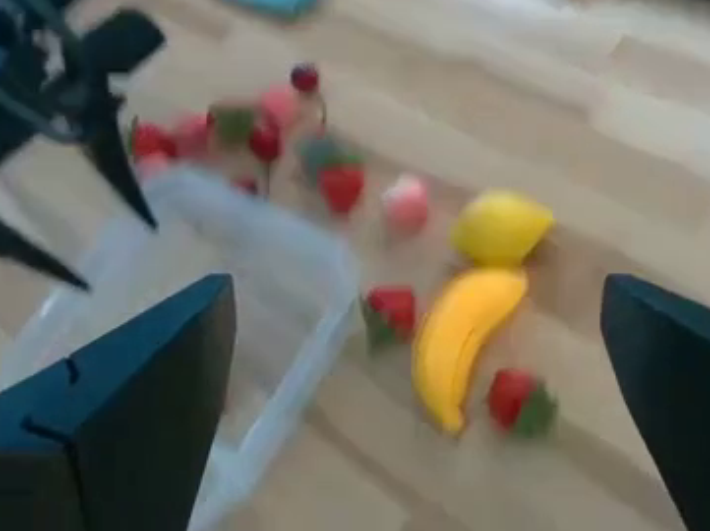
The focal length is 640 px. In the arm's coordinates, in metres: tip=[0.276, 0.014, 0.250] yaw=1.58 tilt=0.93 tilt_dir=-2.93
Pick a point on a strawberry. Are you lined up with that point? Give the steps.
Strawberry: pixel (522, 402)
Where the gripper would land if it went straight down: (537, 490)
Error right in the image ≈ -0.001 m
Error up in the image ≈ 0.039 m
Image right, in the arm's axes = (cos(yaw), sin(yaw)) = (cos(1.58), sin(1.58)) = (-0.009, 1.000)
Image up, in the arm's axes = (-sin(yaw), cos(yaw)) = (-1.000, -0.009)
Move = error right * image right + error up * image up = -0.001 * (-0.009, 1.000) + 0.039 * (-1.000, -0.009) = (-0.039, -0.001) m
Target = tip + move = (0.276, 0.014) + (-0.039, -0.001) = (0.237, 0.013) m
Length of the move = sqrt((-0.039)^2 + (-0.001)^2) = 0.039 m
Lined up (within 0.02 m)? 0.039 >= 0.02, so no
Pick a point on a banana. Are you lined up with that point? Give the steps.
Banana: pixel (482, 295)
Where the gripper would land if it went straight down: (537, 490)
Error right in the image ≈ -0.016 m
Error up in the image ≈ 0.100 m
Image right, in the arm's axes = (cos(yaw), sin(yaw)) = (cos(1.58), sin(1.58)) = (-0.009, 1.000)
Image up, in the arm's axes = (-sin(yaw), cos(yaw)) = (-1.000, -0.009)
Move = error right * image right + error up * image up = -0.016 * (-0.009, 1.000) + 0.100 * (-1.000, -0.009) = (-0.100, -0.017) m
Target = tip + move = (0.276, 0.014) + (-0.100, -0.017) = (0.176, -0.003) m
Length of the move = sqrt((-0.100)^2 + (-0.017)^2) = 0.101 m
Lined up (within 0.02 m)? 0.101 >= 0.02, so no
